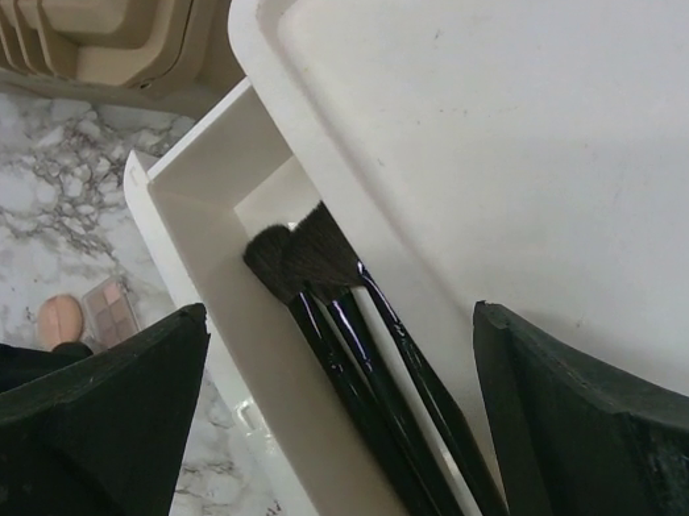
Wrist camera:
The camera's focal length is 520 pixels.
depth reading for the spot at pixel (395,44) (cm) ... 18
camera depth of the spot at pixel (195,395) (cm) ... 14
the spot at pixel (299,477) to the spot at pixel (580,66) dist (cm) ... 18
